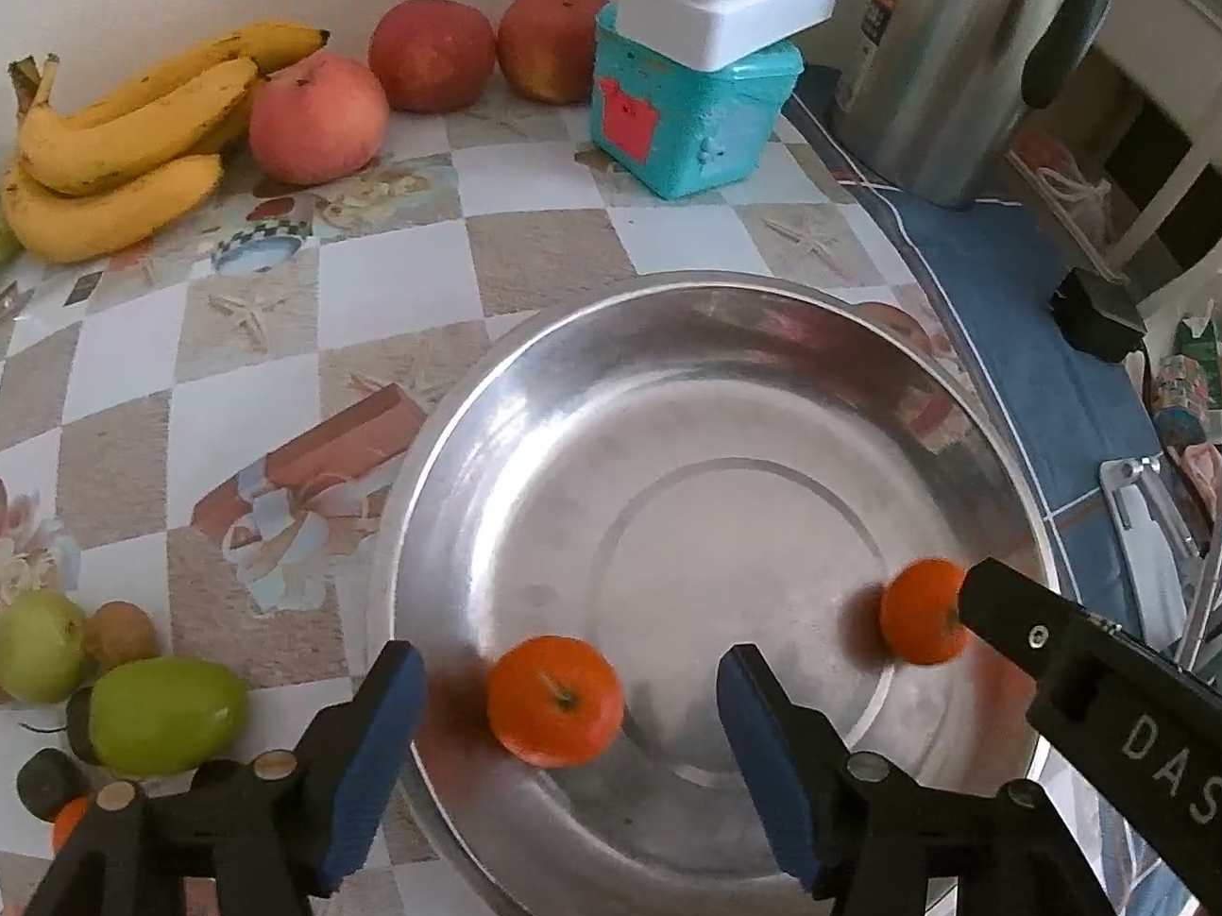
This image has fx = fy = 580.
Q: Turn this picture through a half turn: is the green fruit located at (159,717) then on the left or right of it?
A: right
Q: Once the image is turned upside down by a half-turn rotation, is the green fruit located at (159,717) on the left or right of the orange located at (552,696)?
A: right
